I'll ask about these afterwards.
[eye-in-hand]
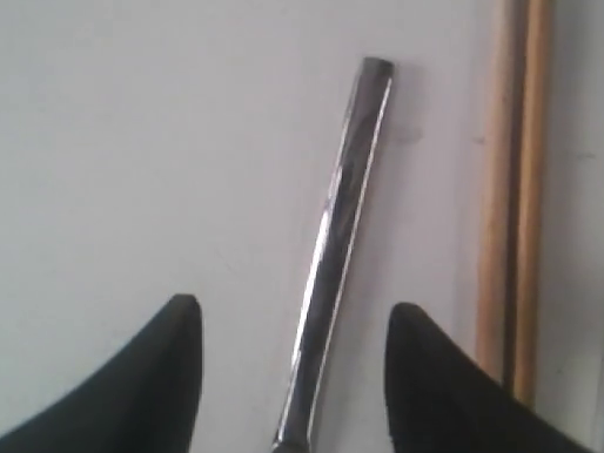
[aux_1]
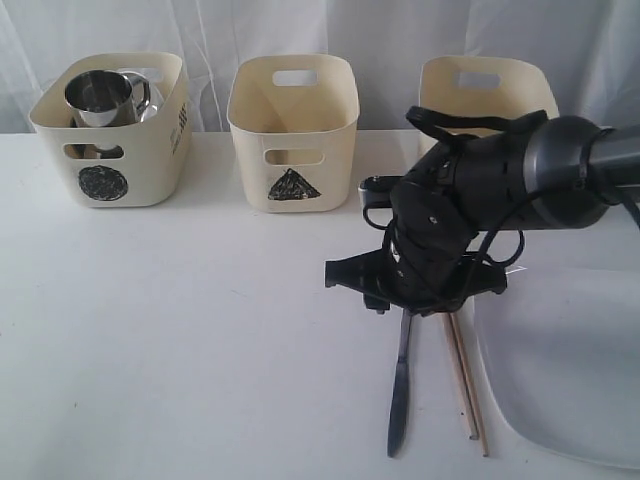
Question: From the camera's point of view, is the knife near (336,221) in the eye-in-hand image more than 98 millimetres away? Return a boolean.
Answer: true

